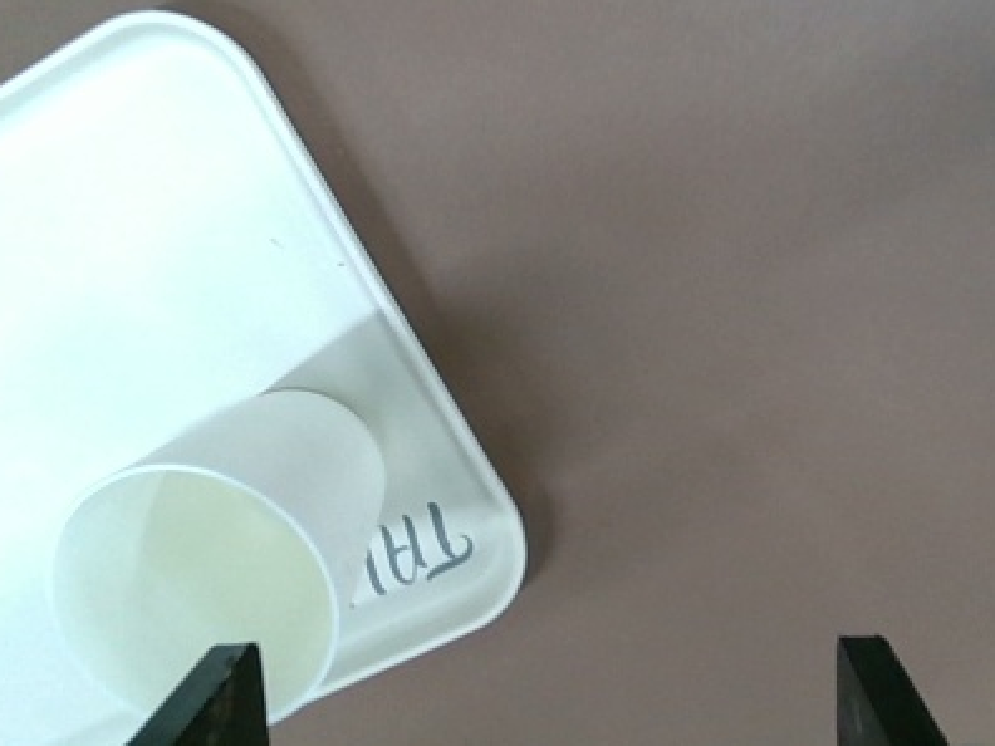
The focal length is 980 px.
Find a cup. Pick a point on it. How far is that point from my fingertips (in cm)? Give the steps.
Where the fingertips would meet: at (550, 654), depth ≈ 16.4 cm
Cup: at (141, 561), depth ≈ 27.3 cm
Ahead = object depth - fingertip depth = 27.3 - 16.4 = 10.9 cm
Right of the fingertips ≈ -12.2 cm
Down from the fingertips ≈ 1.4 cm
Straight-line distance = √(ahead² + right² + down²) = √(10.9² + (-12.2)² + 1.4²) = 16.4 cm
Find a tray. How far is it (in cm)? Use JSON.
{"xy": [114, 252], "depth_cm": 30.6}
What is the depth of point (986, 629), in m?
0.326
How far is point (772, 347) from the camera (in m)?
0.305
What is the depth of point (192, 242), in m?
0.304
